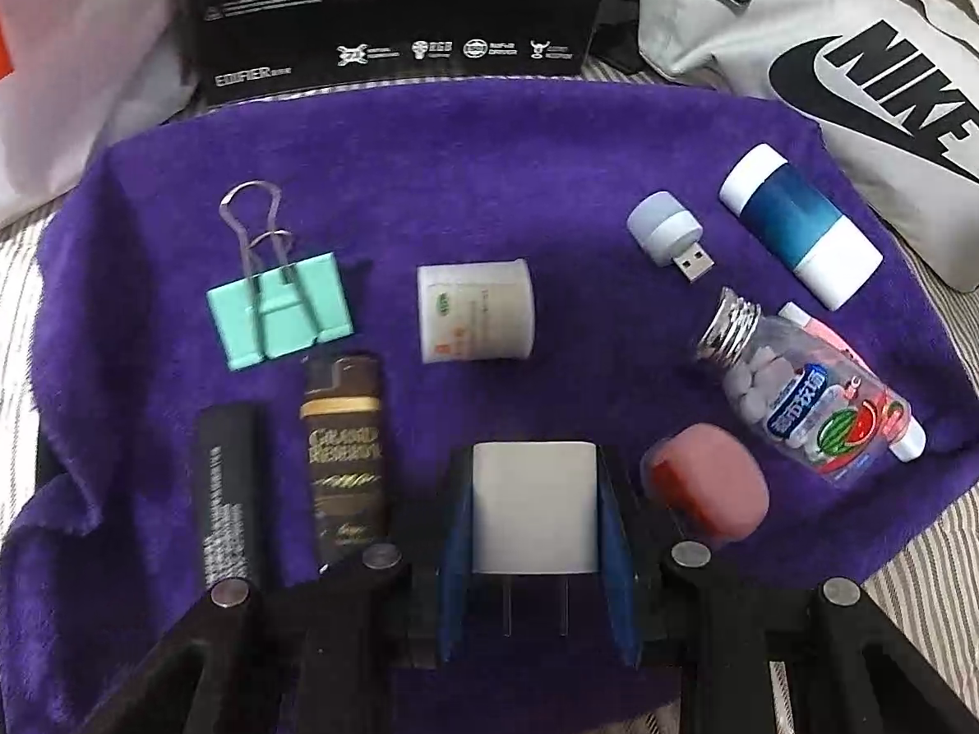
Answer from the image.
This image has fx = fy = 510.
Prompt: Which is nearer to the camera, would you say: the white plug adapter or the mint binder clip?
Response: the white plug adapter

Prompt: How broad is the white roll?
Response: about 3 centimetres

Prompt: For the purple towel and the brown lighter, which is farther from the camera?
Response: the purple towel

Prompt: Please give distance of the black stick at (229, 500) from the white plug adapter at (533, 517).
Response: about 8 centimetres

